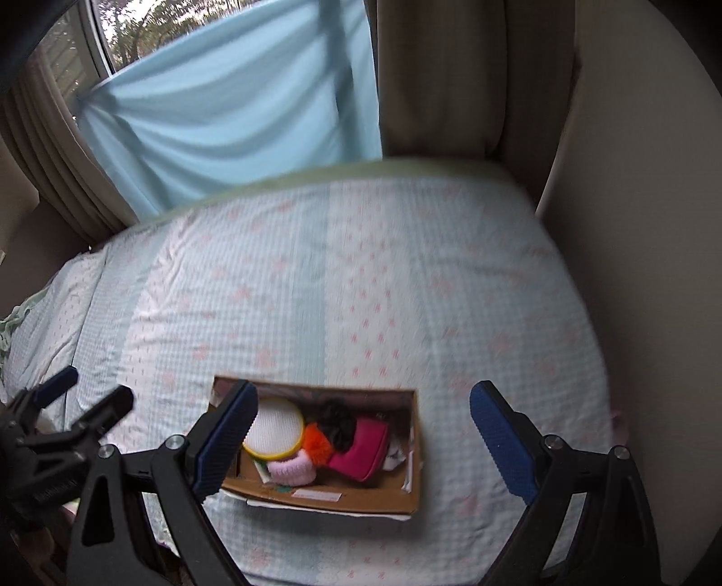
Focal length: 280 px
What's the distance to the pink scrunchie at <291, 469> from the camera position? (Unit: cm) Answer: 32.9
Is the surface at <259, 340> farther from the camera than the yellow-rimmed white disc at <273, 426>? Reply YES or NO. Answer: YES
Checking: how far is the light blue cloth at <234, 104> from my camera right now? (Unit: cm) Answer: 69.2
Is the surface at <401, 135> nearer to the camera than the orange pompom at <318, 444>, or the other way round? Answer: orange pompom at <318, 444>
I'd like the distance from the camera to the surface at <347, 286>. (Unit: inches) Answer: 21.2
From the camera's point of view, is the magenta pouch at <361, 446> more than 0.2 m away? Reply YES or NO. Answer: YES
